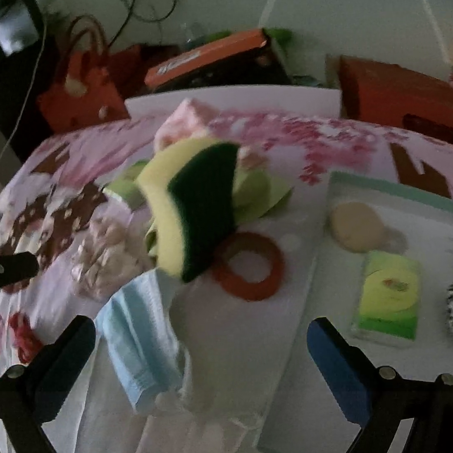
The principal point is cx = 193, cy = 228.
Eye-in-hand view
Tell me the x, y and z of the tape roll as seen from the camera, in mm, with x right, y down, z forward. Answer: 37, -2, 208
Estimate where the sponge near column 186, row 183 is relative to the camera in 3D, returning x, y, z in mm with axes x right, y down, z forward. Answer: -7, -34, 141
